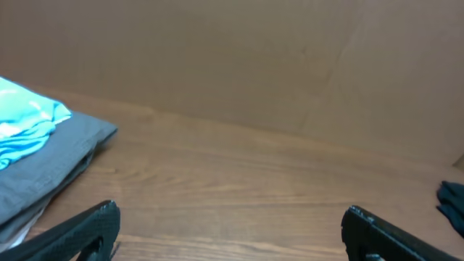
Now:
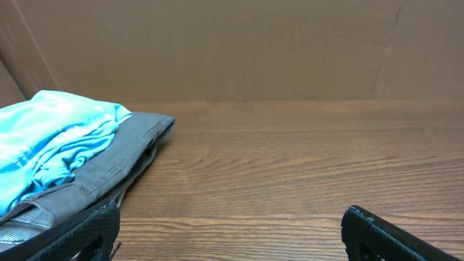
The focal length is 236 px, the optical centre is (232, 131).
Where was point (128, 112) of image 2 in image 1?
[68, 113]
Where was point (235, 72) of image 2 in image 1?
[187, 88]
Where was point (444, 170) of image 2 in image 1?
[332, 210]
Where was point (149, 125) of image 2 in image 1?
[90, 133]
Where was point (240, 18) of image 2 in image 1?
[202, 42]
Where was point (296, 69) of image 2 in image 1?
[242, 99]
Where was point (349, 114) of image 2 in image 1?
[277, 148]
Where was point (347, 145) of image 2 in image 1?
[269, 178]
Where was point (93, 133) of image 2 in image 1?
[25, 134]
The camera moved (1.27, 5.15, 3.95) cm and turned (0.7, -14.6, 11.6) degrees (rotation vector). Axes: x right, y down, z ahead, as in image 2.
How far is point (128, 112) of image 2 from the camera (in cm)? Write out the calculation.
In image 1: (68, 113)
Lens distortion: small
With the camera's turn undone = (68, 113) rotated by (-0.7, 14.6, -11.6) degrees = (145, 142)
Disparity in y = 142 - 112 = 30 px
Pixels from centre = 142 - 131 = 11 px
Depth = (focal length * move down - pixels from centre * move ahead) / disparity = (236 * 5.15 - 11 * 3.95) / 30 = (1215.4 - 43.45) / 30 = 1171.95 / 30 = 39.1 cm
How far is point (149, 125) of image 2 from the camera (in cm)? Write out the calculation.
In image 1: (90, 133)
Lens distortion: small
With the camera's turn undone = (90, 133) rotated by (-0.7, 14.6, -11.6) degrees = (165, 155)
Disparity in y = 155 - 125 = 30 px
Pixels from centre = 155 - 131 = 24 px
Depth = (focal length * move down - pixels from centre * move ahead) / disparity = (236 * 5.15 - 24 * 3.95) / 30 = (1215.4 - 94.8) / 30 = 1120.6 / 30 = 37.4 cm
